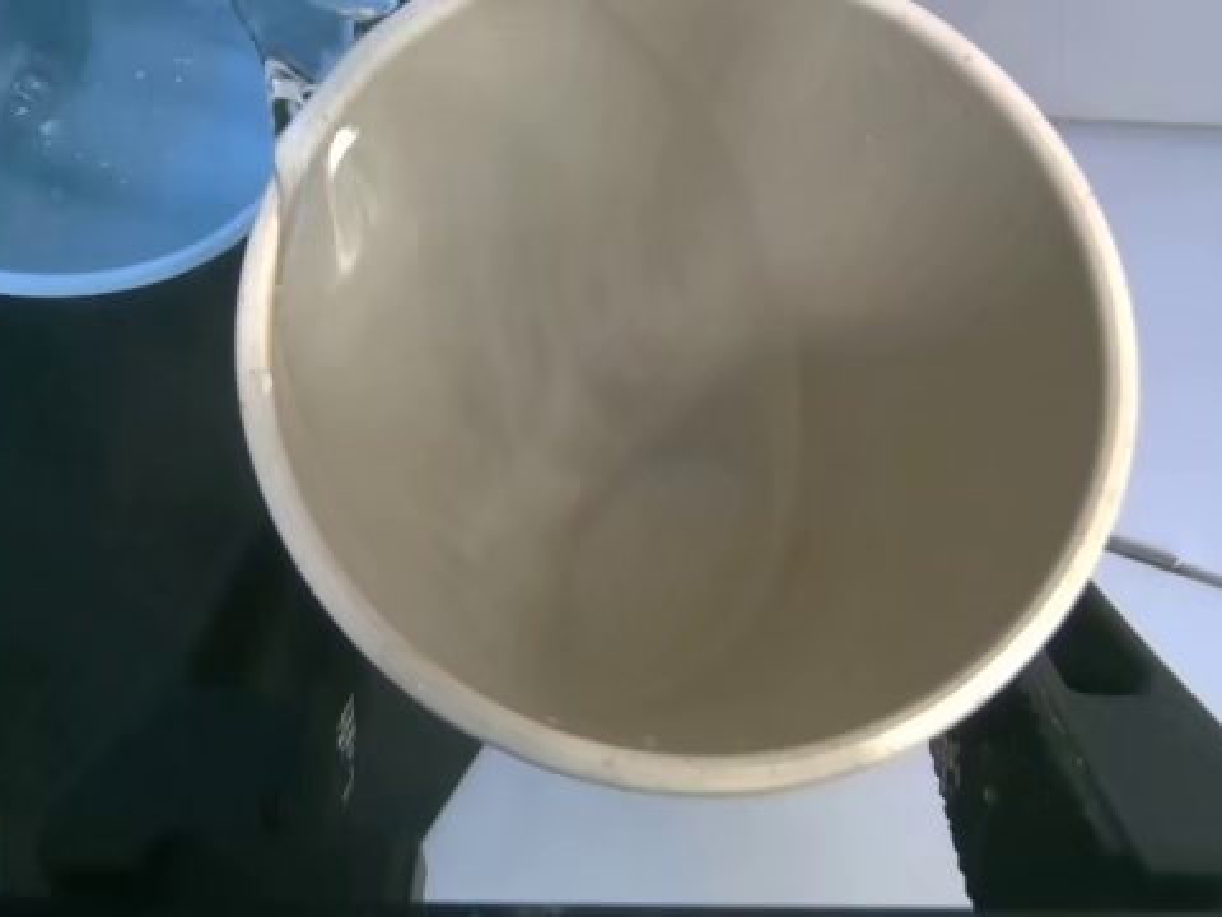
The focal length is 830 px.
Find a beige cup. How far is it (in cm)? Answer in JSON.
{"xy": [686, 345], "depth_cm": 12.5}
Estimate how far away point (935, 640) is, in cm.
7.8
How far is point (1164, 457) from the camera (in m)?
0.345
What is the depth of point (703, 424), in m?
0.127
